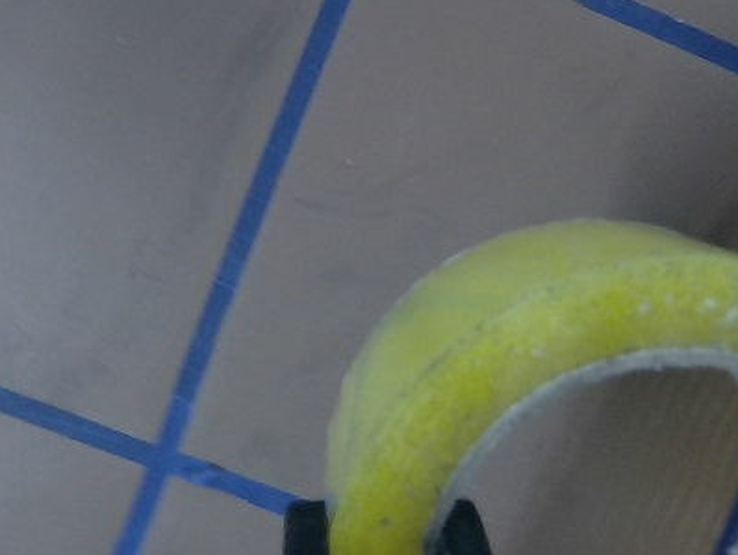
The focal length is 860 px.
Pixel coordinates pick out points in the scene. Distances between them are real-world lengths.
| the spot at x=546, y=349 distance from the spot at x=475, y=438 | 17 mm |
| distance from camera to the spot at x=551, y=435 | 368 mm |
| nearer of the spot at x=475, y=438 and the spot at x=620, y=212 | the spot at x=475, y=438 |
